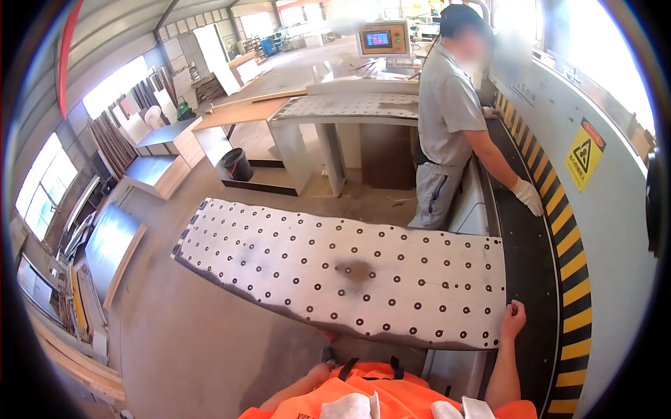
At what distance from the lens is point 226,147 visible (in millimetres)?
2497

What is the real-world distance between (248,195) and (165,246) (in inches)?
50.64

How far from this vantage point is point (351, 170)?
86.15 inches

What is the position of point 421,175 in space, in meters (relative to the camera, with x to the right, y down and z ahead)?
(0.465, -0.155, 1.109)

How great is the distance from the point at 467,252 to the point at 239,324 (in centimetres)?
185.2

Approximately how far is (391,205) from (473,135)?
4.642 ft

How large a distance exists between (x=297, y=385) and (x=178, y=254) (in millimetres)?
809

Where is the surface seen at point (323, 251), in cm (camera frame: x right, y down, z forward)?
(-4.4, 16.3, 71.5)

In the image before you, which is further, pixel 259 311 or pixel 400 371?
pixel 259 311

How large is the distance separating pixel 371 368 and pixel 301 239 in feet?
1.665

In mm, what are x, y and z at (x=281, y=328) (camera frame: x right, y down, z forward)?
(-439, 991, 1454)

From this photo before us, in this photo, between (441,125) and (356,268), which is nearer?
(356,268)

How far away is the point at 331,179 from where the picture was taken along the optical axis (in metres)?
1.938

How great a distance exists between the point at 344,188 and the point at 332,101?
93.8cm

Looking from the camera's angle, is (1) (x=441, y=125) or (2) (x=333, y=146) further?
(2) (x=333, y=146)

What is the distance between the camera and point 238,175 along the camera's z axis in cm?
243.8

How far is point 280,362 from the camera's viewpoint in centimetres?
125.3

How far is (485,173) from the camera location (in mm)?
844

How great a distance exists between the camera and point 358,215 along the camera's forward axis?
2.000 m

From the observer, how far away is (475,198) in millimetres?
917

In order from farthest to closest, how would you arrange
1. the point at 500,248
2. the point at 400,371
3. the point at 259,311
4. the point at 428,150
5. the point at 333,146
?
the point at 333,146
the point at 259,311
the point at 428,150
the point at 500,248
the point at 400,371

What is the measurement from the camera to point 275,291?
0.645 meters

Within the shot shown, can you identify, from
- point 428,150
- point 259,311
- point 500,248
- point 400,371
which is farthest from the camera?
point 259,311
